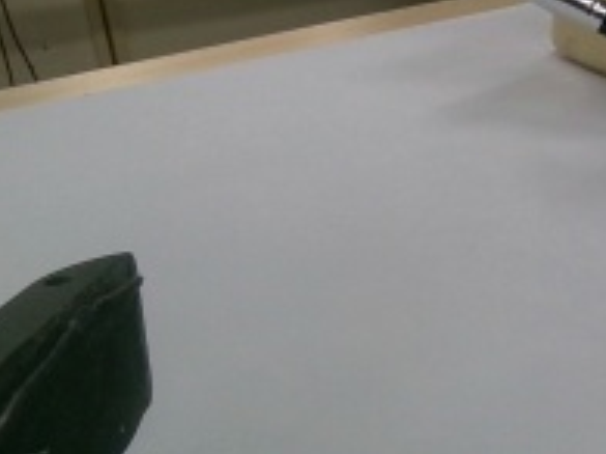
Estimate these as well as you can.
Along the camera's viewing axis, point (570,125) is 37.5 centimeters out.
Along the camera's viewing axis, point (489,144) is 36.1 centimeters out.
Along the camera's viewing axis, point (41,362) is 7.2 centimeters out.
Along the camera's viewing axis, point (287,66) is 46.9 centimeters out.
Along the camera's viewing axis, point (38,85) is 52.1 centimeters out.
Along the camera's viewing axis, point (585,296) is 25.4 centimeters out.
